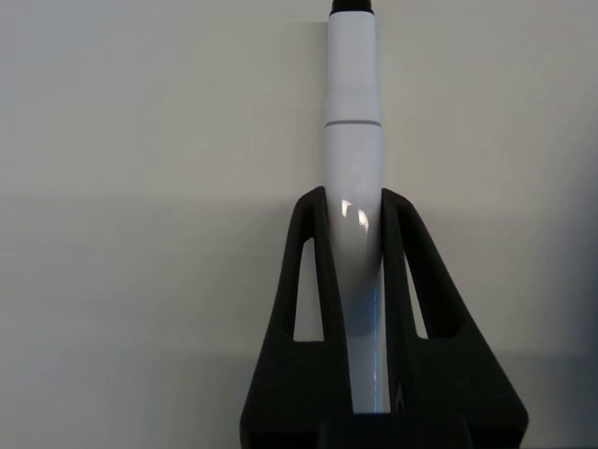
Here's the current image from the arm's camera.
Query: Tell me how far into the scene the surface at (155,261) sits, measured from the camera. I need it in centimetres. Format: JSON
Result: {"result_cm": 13.3}
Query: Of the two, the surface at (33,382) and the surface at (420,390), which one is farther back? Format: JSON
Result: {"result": "surface at (33,382)"}
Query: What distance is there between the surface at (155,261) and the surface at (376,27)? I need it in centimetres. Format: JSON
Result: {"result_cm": 9.8}
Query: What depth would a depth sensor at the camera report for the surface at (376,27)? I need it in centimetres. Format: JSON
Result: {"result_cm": 13.1}
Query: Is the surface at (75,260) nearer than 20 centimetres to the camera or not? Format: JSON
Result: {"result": true}
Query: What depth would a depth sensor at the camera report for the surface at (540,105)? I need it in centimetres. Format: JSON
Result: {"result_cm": 12.5}
